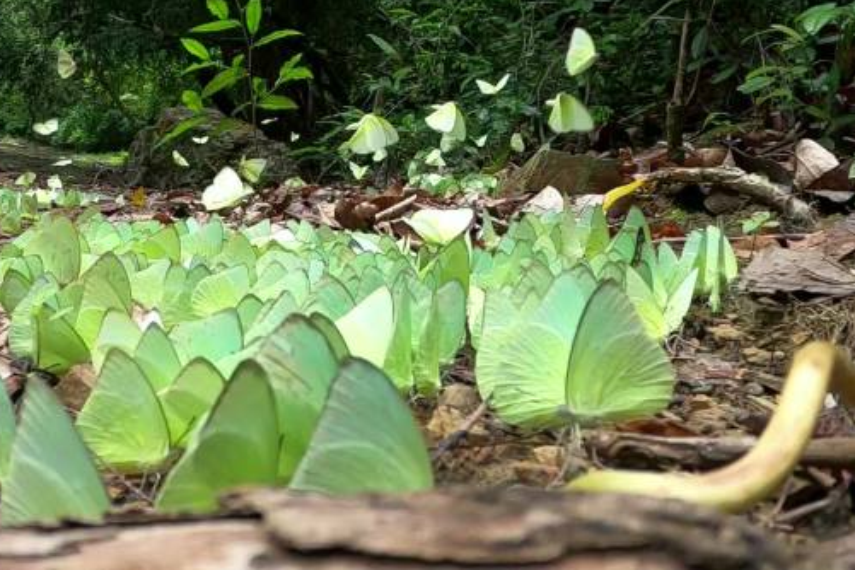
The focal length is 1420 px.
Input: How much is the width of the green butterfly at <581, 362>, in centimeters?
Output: 5 cm
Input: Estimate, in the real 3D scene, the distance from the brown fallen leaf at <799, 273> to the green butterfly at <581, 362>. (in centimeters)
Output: 27 cm
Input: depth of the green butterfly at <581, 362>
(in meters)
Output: 0.43 m
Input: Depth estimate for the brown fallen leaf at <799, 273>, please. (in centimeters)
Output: 66 cm
